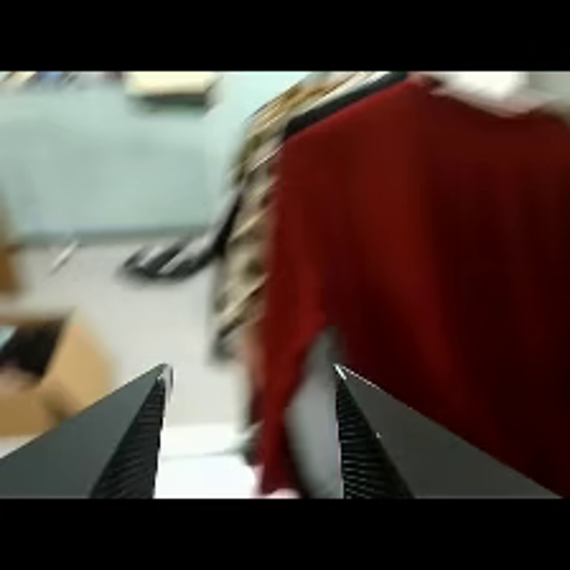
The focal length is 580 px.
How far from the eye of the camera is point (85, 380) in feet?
3.824

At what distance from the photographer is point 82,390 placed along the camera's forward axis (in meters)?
1.134

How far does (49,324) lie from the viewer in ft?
4.229

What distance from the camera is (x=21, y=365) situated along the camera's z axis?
1.150 m
